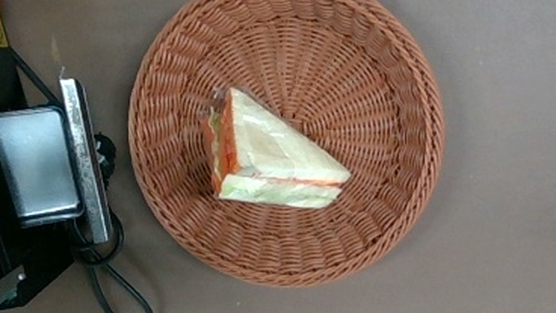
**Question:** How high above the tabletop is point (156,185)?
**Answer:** 4.9 cm

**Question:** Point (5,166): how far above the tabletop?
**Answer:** 7.4 cm

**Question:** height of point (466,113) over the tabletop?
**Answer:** 0.0 cm

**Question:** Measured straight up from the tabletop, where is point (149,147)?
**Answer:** 4.7 cm

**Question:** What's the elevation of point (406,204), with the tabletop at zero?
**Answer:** 5.0 cm

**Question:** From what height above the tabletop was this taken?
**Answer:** 59.3 cm

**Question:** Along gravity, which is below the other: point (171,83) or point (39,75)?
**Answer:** Point (39,75)

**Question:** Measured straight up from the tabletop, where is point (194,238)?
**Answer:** 5.0 cm

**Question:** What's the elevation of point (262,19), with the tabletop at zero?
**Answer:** 1.9 cm

